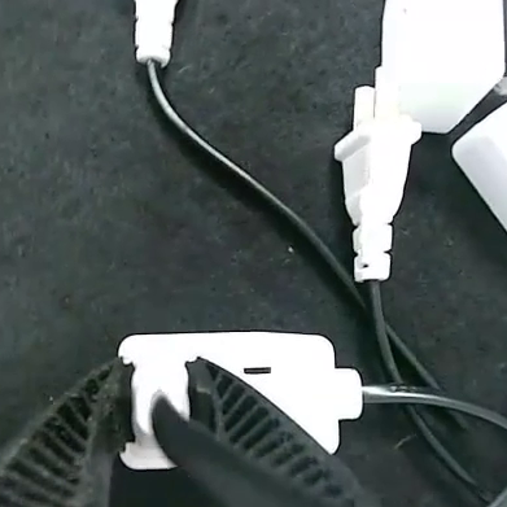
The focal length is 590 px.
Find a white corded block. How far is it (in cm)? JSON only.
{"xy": [444, 46], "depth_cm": 14.4}
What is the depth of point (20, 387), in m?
0.144
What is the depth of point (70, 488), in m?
0.093
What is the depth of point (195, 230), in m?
0.156
